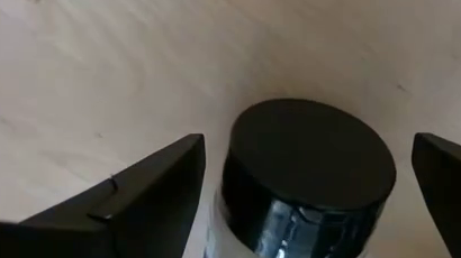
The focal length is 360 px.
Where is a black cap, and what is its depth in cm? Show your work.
Pixel: (309, 168)
Opposite edges: (224, 167), (383, 202)
Apparent size = √((383 - 224)² + (202 - 167)²) = 163 px
Actual size ≈ 4.0 cm
Distance from the camera = focal length · actual size / apparent size = 360 · 4.0 / 163 = 8.8 cm
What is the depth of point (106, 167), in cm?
13.7
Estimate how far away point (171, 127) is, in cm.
12.6
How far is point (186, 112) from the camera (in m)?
0.123
